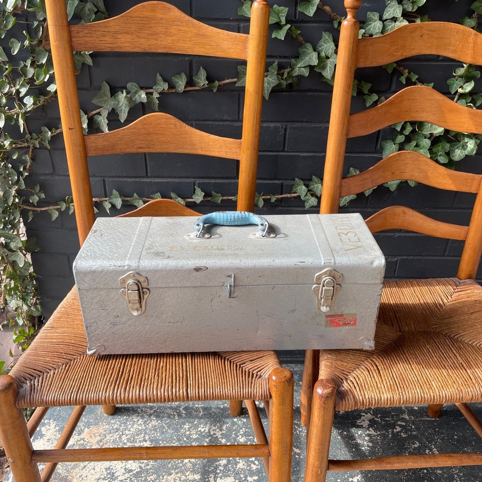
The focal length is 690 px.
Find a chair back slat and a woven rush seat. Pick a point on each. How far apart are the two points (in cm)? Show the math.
Chair back slat: pixel (162, 139), depth ≈ 129.1 cm
Woven rush seat: pixel (145, 373), depth ≈ 111.4 cm
Gap in the image plane ≈ 40.2 cm
Depth gap = 129.1 - 111.4 = 17.7 cm
Distance = √(gap in the image plane² + depth gap²) = √(40.2² + 17.7²) = 43.9 cm
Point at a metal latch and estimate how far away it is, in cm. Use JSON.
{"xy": [135, 292], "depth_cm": 106.1}
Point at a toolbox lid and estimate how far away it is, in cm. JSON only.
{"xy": [229, 252], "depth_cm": 107.9}
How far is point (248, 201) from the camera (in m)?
1.324
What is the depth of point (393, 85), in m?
1.438
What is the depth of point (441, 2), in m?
1.364
